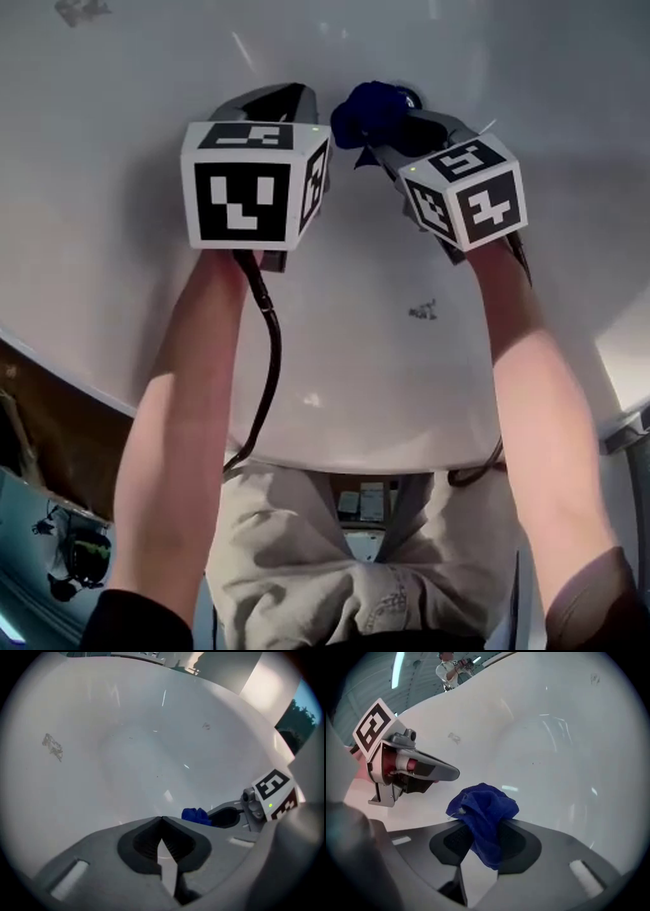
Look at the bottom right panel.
What's the distance from my viewpoint to the surface at column 489, row 819?
[A] 0.026 meters [B] 0.086 meters [C] 0.047 meters
Answer:
B
Along the viewing direction, how far away is the surface at column 456, row 829?
[A] 0.062 meters [B] 0.090 meters
Answer:
A
Find the distance between the crumpled dark-blue terry cloth at column 485, row 803 and the surface at column 464, row 826.
[A] 0.025 meters [B] 0.037 meters [C] 0.017 meters
Answer:
B
Check: the crumpled dark-blue terry cloth at column 485, row 803 nearer than 0.2 meters to camera?
[A] No [B] Yes
Answer:
B
Estimate the distance from the camera to the surface at column 488, row 826.
[A] 0.028 meters [B] 0.040 meters [C] 0.057 meters [D] 0.082 meters
Answer:
D
what's the real distance the surface at column 440, row 771 to the surface at column 489, row 819
[A] 0.102 meters [B] 0.041 meters [C] 0.065 meters [D] 0.160 meters
Answer:
A
